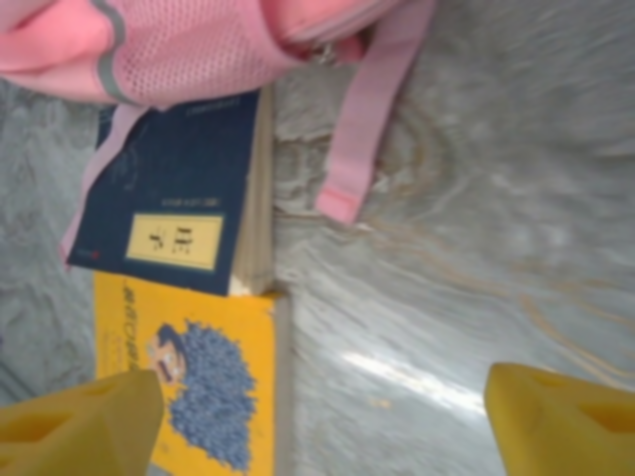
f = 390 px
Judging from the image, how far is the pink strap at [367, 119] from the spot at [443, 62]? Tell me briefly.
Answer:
roughly 4.1 cm
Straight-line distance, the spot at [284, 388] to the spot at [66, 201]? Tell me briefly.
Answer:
My estimate is 31.1 cm.
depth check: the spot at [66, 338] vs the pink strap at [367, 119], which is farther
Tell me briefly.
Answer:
I think the spot at [66, 338].
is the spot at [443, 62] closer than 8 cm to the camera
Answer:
Nope
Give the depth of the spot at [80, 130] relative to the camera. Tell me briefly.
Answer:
That's 36.0 cm.
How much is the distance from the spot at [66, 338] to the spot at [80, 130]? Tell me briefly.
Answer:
Best guess: 21.9 cm.
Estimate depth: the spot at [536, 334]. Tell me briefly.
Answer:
The spot at [536, 334] sits about 15.5 cm away.
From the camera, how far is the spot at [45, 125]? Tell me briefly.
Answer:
Around 40.4 cm.
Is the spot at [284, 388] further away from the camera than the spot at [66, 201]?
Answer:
Nope
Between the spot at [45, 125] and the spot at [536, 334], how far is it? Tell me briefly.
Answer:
They're about 47.7 cm apart.
